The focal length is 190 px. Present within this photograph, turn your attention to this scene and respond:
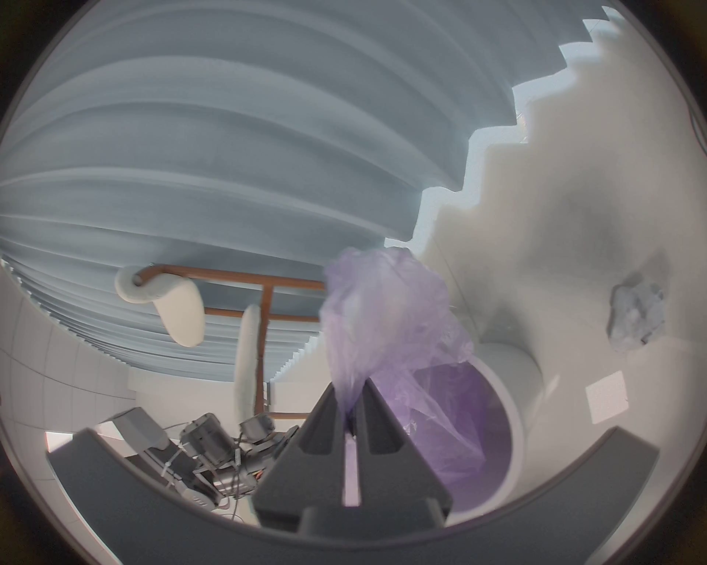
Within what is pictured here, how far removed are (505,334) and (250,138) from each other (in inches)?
24.77

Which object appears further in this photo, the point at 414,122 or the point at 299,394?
the point at 299,394

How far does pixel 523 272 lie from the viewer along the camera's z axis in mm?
291

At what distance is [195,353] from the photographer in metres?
1.365

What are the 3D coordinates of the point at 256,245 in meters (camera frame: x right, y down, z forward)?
(-0.257, -0.101, 0.473)

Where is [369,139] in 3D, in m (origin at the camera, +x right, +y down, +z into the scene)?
(0.033, -0.283, 0.324)

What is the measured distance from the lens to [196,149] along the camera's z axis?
24.8 centimetres

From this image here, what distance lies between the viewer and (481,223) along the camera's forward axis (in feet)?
1.264

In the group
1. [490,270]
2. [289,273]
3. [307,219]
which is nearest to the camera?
[490,270]

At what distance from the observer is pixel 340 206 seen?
0.414 m

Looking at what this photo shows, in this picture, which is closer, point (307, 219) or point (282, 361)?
point (307, 219)

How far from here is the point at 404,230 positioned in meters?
0.516

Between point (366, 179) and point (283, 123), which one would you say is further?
point (366, 179)

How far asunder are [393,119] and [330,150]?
155 mm

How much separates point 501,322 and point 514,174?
1.077ft

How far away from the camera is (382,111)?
0.261 m

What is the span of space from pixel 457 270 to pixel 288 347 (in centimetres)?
129.9

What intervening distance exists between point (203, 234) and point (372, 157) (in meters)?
0.457

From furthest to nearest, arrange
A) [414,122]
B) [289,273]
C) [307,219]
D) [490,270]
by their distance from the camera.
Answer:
1. [289,273]
2. [307,219]
3. [490,270]
4. [414,122]

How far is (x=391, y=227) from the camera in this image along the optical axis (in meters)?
0.493

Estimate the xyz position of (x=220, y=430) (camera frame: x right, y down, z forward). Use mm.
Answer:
(-181, 202, 186)

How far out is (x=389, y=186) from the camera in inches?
18.06

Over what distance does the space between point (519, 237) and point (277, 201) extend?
19.74 inches
